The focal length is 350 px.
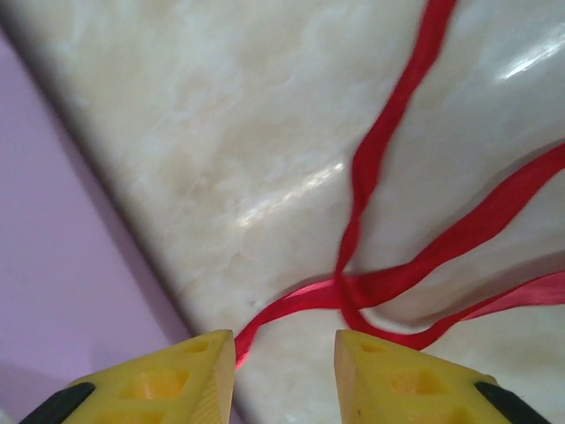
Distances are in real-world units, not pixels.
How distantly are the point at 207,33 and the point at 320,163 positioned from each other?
0.073m

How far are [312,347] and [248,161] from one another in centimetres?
10.1

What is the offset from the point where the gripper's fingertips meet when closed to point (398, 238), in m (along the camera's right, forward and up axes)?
(0.047, 0.049, 0.026)

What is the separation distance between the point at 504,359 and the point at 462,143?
92mm

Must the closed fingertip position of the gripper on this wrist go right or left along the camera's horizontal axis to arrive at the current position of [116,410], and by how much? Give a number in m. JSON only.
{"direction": "left", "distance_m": 0.029}

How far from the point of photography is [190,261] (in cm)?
19.3

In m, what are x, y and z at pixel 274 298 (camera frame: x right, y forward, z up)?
(-0.004, 0.179, -0.042)

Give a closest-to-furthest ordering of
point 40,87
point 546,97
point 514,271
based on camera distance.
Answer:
point 546,97 → point 514,271 → point 40,87

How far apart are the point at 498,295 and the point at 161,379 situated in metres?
0.127

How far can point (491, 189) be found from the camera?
0.407 ft

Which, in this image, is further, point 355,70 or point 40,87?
point 40,87

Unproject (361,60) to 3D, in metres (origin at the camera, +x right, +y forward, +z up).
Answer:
(0.029, 0.126, 0.057)

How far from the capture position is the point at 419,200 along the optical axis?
13.4cm

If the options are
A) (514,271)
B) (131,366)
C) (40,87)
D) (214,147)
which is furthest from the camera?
(40,87)

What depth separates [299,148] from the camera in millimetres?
146

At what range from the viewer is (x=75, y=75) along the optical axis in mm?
180

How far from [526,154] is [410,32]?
0.187ft

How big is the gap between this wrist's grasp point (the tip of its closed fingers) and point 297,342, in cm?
9.5

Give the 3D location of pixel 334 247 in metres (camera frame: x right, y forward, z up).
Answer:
(0.023, 0.156, -0.014)

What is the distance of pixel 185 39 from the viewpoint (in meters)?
0.149

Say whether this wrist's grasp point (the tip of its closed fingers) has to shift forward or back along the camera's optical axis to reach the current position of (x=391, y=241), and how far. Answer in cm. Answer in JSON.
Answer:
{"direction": "forward", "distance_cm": 5.1}

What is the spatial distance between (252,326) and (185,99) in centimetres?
12.1

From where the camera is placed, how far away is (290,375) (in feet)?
0.635

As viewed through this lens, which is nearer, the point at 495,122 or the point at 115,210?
the point at 495,122

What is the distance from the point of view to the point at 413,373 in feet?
0.233

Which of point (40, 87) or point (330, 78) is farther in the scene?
point (40, 87)

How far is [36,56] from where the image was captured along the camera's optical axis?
186 mm
